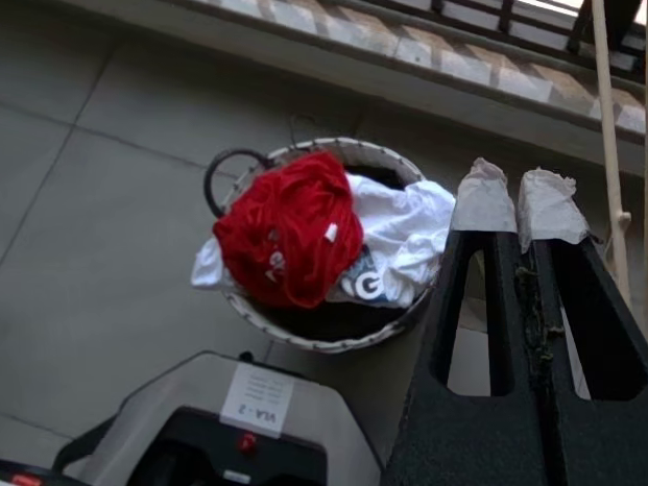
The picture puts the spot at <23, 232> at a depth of 5.5ft.
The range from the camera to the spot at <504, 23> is 3.9ft.
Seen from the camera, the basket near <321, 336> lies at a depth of 3.9ft.
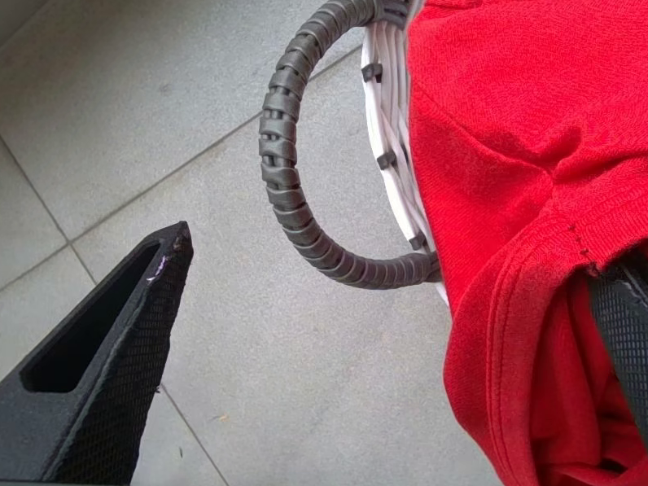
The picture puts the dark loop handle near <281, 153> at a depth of 0.6ft.
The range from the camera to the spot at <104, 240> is 2.5ft.
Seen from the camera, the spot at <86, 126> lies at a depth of 2.4ft.
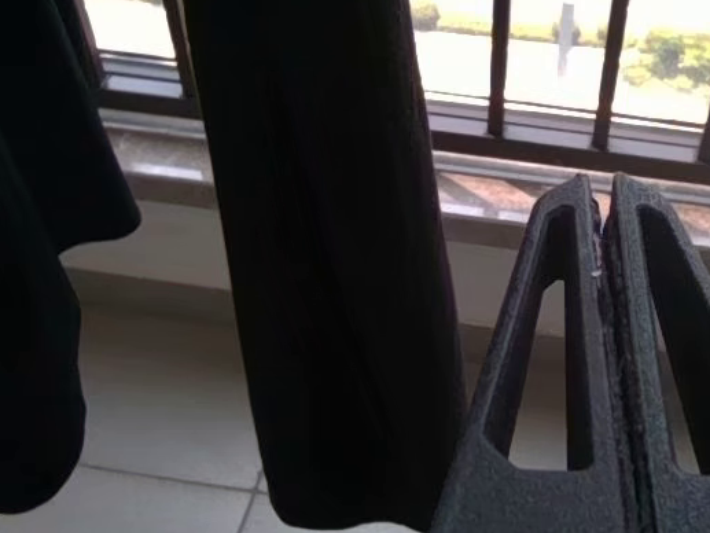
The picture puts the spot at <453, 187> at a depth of 3.8ft.
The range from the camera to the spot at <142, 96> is 4.2ft.
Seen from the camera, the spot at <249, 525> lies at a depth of 3.8ft.
